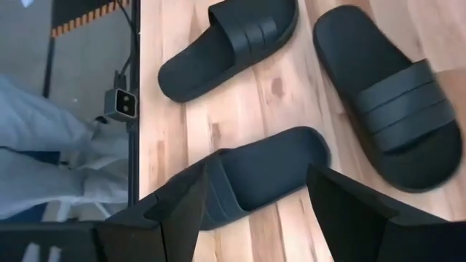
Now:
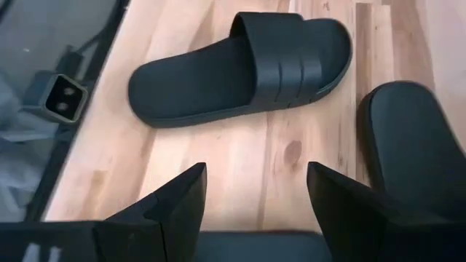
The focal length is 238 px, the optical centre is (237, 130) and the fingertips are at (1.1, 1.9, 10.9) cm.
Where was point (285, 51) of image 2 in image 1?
[246, 20]
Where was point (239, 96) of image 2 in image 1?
[227, 62]
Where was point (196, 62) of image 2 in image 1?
[195, 50]
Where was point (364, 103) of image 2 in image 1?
[314, 34]
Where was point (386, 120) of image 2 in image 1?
[329, 39]
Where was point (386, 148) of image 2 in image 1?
[333, 58]
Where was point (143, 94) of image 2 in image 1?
[169, 84]
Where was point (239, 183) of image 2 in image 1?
[247, 117]
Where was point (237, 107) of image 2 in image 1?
[227, 70]
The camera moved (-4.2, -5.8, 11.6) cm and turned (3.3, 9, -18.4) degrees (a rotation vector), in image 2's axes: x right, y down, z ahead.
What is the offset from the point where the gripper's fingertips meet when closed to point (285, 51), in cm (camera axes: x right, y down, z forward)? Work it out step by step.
Same point in image 1: (246, 20)
Lens distortion: small
Without the rotation = (246, 20) rotated by (-3.3, -9, 18.4) degrees = (241, 39)
Disparity in x = 241 - 285 = -44 px
Pixels from centre = 241 - 237 = 4 px
Depth = (focal length * move right - pixels from centre * move ahead) / disparity = (238 * (-4.2) - 4 * 11.6) / (-44) = (-999.6 - 46.4) / (-44) = -1046 / (-44) = 23.8 cm
Right of the camera = (x - centre x) * depth / focal length = (285 - 237) * 23.8 / 238 = 4.8 cm
Down from the camera = (y - centre y) * depth / focal length = (51 - 130) * 23.8 / 238 = -7.9 cm
Offset = (right, down, depth) - fingertips = (4.8, -7.9, 23.8) - (1.1, 1.9, 10.9) = (3.7, -9.8, 12.9) cm
If I closed now, would that point be between the fingertips? no
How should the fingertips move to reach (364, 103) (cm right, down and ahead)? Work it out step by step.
Same point in image 1: (314, 34)
Lens distortion: small
Without the rotation = (314, 34) rotated by (-3.3, -9, 18.4) degrees = (296, 75)
Disparity in x = 296 - 364 = -68 px
Pixels from centre = 296 - 237 = 59 px
Depth = (focal length * move right - pixels from centre * move ahead) / disparity = (238 * (-4.2) - 59 * 11.6) / (-68) = (-999.6 - 684.4) / (-68) = -1684 / (-68) = 24.8 cm
Right of the camera = (x - centre x) * depth / focal length = (364 - 237) * 24.8 / 238 = 13.2 cm
Down from the camera = (y - centre y) * depth / focal length = (103 - 130) * 24.8 / 238 = -2.8 cm
Offset = (right, down, depth) - fingertips = (13.2, -2.8, 24.8) - (1.1, 1.9, 10.9) = (12.1, -4.7, 13.9) cm
If I closed now, would that point be between the fingertips? no
